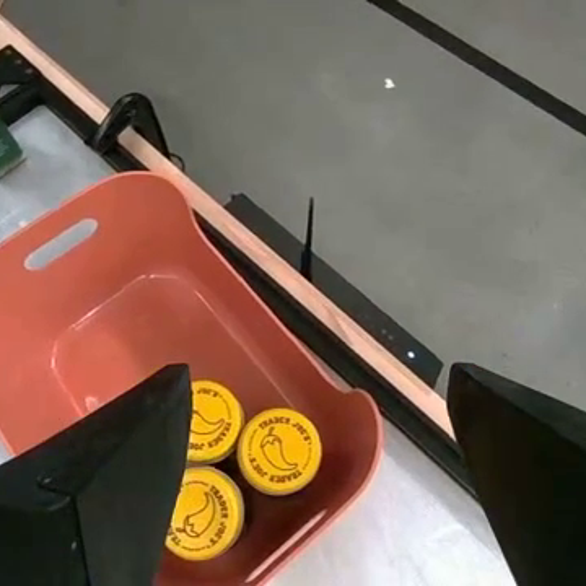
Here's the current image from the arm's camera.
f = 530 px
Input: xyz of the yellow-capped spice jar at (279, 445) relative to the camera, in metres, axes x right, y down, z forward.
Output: (0.004, 0.094, 0.329)
